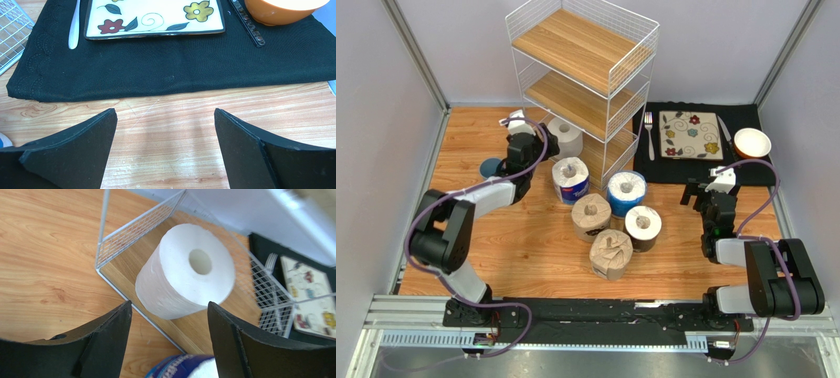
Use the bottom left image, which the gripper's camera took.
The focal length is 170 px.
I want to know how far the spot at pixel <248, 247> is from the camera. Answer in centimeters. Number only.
46.0
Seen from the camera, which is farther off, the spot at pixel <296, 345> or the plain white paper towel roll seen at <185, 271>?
plain white paper towel roll seen at <185, 271>
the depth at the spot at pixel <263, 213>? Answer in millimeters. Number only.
424
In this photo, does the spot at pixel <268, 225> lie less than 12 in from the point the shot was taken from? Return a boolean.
false
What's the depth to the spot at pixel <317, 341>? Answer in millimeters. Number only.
422
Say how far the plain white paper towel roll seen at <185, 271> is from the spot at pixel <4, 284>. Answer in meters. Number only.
0.229
